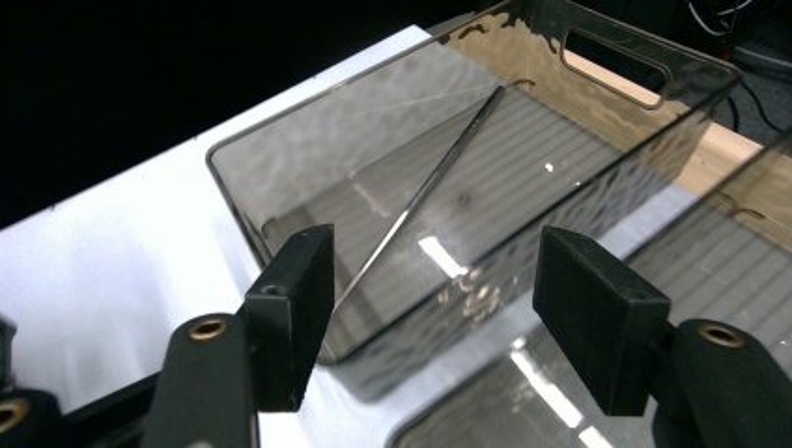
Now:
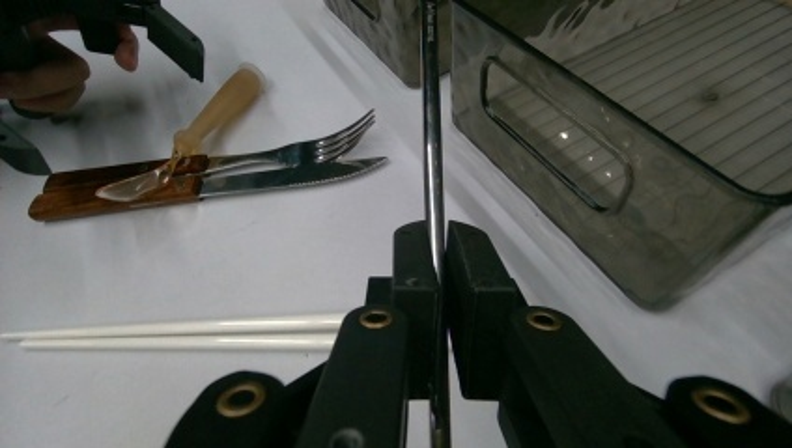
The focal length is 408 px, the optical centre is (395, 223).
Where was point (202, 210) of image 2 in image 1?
out of view
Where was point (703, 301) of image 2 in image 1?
out of view
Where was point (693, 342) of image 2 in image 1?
out of view
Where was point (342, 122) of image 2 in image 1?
out of view
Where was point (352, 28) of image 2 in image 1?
hidden
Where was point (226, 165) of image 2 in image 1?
out of view
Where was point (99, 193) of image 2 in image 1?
out of view
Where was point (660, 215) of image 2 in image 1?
out of view
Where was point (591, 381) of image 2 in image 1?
on the gripper
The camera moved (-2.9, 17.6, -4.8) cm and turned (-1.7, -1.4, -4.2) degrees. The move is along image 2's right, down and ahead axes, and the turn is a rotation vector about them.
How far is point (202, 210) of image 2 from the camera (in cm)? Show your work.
Match in image 1: out of view, so can't triangulate
Depth by eye: about 22.9 cm
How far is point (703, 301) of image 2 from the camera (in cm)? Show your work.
Match in image 1: out of view, so can't triangulate
Depth by eye: about 16.6 cm
